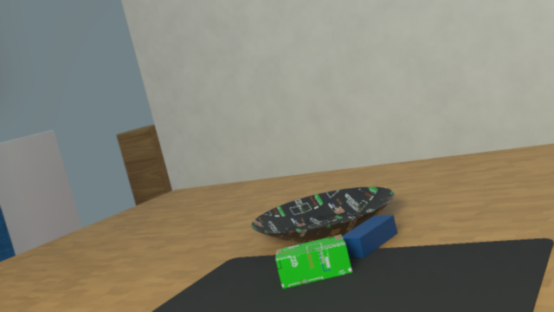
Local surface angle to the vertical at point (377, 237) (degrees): 0°
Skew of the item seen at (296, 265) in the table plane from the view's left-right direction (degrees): 0°
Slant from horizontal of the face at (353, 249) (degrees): 90°
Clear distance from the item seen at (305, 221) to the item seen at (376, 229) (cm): 0.8 cm
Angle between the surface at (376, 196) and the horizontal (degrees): 35°
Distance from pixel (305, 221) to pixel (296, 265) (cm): 28.0 cm
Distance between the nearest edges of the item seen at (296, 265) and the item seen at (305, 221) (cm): 7.3 cm
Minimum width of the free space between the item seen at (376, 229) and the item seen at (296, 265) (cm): 1.3 cm
